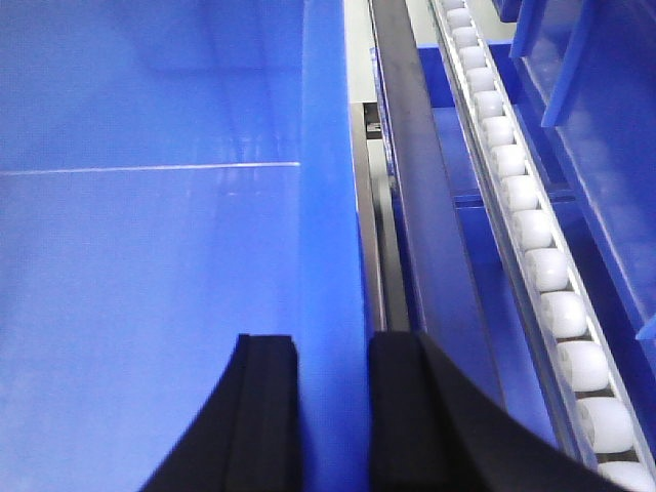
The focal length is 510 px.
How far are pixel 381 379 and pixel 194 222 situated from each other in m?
0.240

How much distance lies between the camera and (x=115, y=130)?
1.011 ft

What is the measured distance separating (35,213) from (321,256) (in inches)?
10.47

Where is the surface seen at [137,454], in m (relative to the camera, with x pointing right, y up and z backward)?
(-0.093, -0.110, -0.252)

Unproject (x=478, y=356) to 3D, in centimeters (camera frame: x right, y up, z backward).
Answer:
(8.2, -6.9, -28.0)

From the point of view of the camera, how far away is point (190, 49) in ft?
0.845

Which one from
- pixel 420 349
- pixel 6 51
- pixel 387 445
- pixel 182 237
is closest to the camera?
pixel 387 445

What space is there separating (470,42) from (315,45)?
0.415 m

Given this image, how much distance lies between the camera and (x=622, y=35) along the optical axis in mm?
320

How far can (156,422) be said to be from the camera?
10.03 inches

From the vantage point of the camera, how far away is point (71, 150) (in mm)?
330

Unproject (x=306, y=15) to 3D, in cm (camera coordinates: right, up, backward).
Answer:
(-0.9, 9.1, -21.5)

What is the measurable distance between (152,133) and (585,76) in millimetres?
312

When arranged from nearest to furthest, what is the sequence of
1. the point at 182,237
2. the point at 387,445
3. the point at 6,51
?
the point at 387,445, the point at 6,51, the point at 182,237

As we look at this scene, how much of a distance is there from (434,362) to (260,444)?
1.41 inches

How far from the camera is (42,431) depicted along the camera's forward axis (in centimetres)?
26.1

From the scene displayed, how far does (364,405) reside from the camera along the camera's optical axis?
10.4cm

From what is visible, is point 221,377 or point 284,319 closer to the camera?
point 221,377

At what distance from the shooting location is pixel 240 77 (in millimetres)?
268

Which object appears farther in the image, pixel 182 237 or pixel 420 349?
pixel 182 237

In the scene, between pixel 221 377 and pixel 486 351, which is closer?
pixel 221 377

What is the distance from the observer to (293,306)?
30.8 cm
